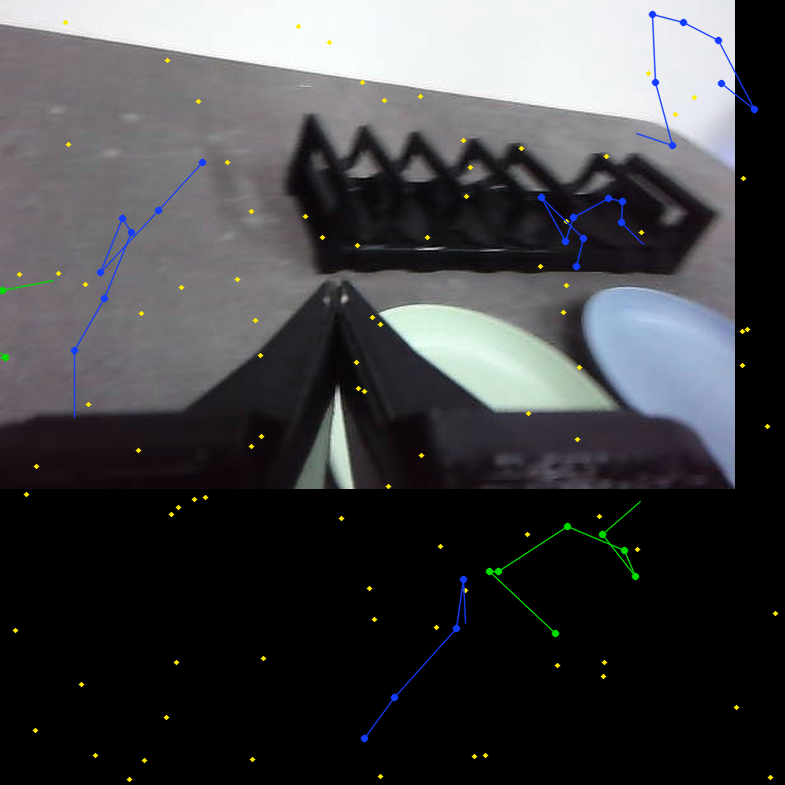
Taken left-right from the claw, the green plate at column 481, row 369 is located 9.7 centimeters right.
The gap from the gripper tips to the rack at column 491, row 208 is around 44.1 centimeters.
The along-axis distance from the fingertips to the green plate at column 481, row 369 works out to 20.4 centimeters.
